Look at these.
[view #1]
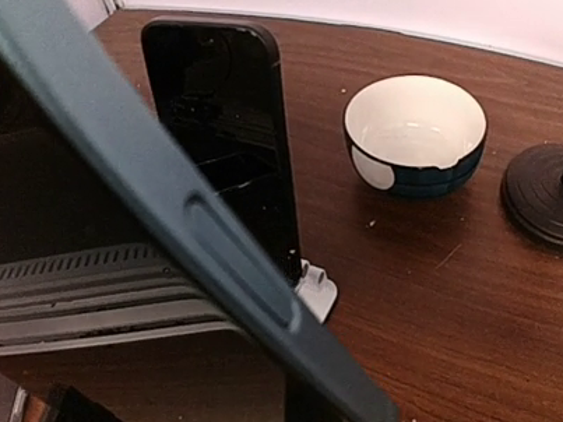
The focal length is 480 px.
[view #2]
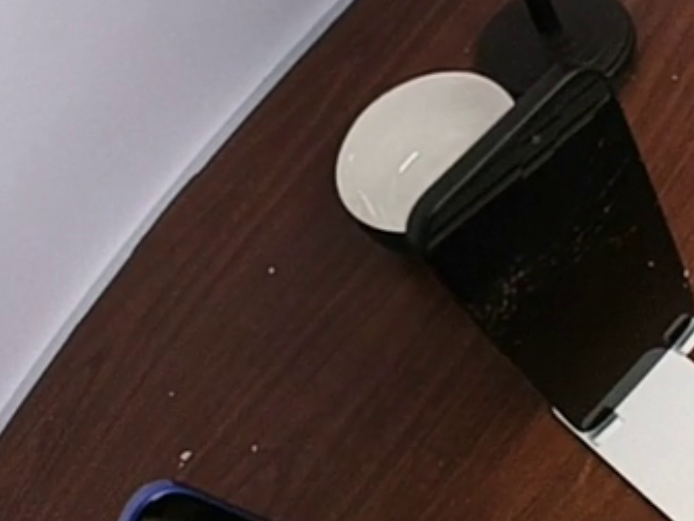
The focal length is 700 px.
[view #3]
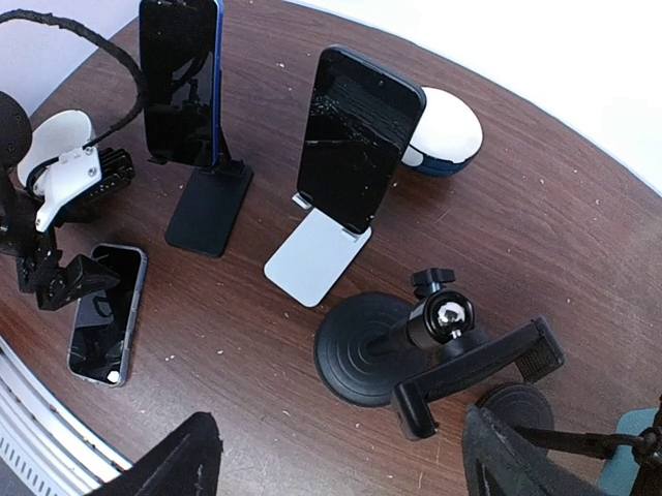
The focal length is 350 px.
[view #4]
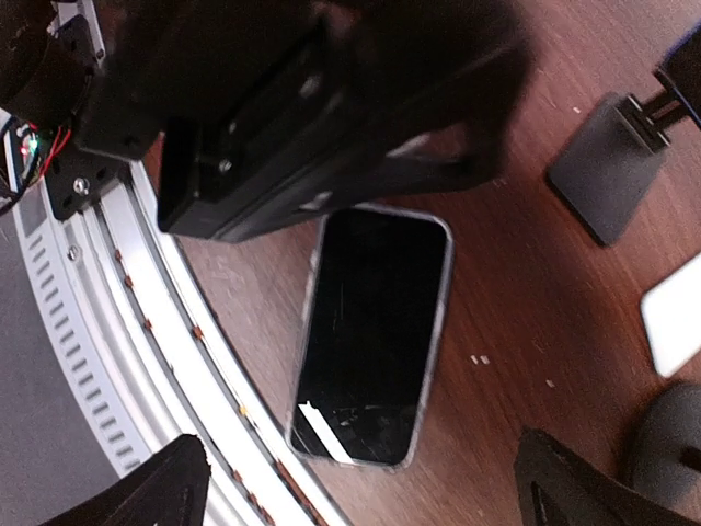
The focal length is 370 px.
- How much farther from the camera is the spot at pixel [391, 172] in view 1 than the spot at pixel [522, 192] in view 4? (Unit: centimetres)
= 10.8
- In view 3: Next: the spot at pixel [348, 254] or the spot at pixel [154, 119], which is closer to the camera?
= spot at pixel [154, 119]
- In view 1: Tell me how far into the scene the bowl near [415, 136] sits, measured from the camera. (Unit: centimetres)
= 39.6
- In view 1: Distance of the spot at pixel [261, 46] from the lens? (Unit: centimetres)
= 17.3
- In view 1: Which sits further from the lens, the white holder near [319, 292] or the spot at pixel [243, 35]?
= white holder near [319, 292]
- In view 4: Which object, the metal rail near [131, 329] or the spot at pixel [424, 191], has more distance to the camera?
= metal rail near [131, 329]
